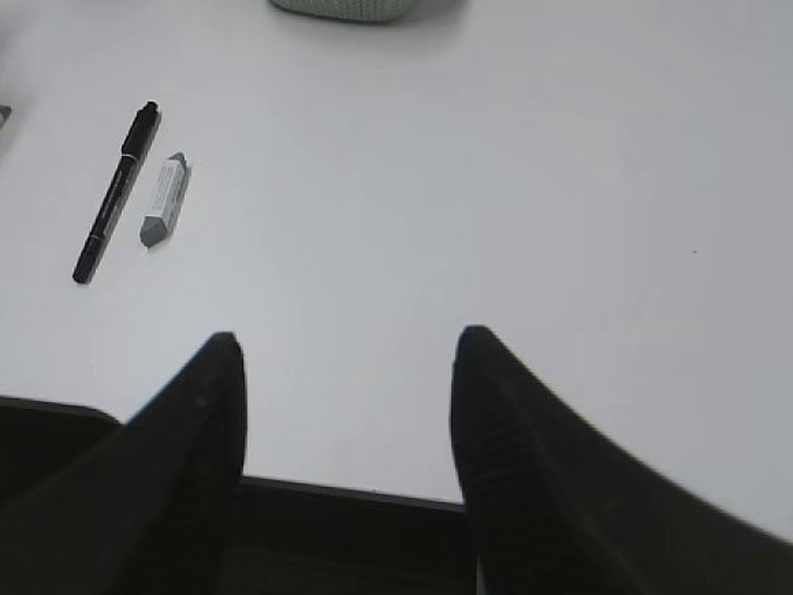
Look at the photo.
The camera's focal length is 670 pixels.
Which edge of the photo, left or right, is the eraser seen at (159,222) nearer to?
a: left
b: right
a
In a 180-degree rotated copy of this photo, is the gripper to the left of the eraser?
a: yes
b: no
a
